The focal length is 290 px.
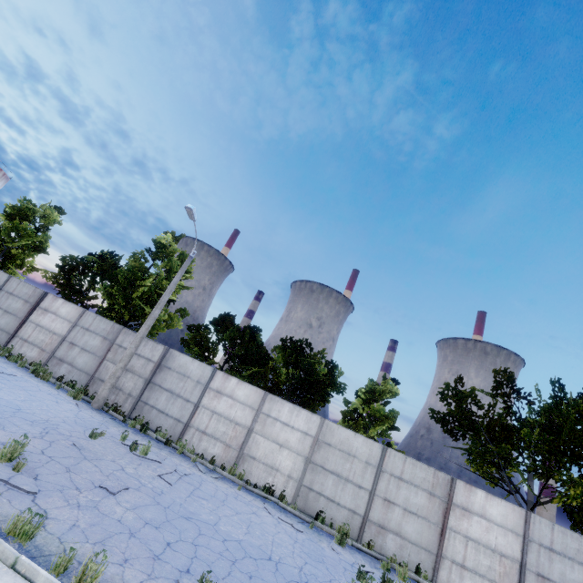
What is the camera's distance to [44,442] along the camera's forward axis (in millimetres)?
8023

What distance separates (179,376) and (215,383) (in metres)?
1.90

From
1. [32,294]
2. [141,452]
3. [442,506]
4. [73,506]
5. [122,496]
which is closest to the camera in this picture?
[73,506]

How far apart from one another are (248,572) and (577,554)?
13195 mm

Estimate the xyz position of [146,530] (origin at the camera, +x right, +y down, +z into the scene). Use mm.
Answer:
(-3113, 5124, 6246)

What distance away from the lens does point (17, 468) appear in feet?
20.4

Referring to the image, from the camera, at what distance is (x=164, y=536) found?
6.35 meters

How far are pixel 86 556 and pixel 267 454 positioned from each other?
356 inches

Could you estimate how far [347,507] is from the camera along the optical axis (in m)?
12.1

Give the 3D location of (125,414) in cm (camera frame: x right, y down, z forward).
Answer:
(-812, 598, 1423)

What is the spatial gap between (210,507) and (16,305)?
16934mm

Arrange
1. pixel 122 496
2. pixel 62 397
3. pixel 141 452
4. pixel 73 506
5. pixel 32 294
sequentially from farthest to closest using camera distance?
pixel 32 294, pixel 62 397, pixel 141 452, pixel 122 496, pixel 73 506

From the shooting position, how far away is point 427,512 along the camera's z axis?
11797 mm

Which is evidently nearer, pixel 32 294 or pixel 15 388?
pixel 15 388

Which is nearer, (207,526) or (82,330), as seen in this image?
(207,526)

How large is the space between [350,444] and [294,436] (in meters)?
2.50

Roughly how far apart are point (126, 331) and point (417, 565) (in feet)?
54.9

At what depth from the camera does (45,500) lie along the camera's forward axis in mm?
5730

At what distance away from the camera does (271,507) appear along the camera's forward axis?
10.9 meters

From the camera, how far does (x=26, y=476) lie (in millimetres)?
6176

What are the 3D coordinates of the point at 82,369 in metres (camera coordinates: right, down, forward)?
(-10.98, 4.09, 15.30)

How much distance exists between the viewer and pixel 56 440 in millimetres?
8477

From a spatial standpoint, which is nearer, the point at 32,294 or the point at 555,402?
the point at 555,402
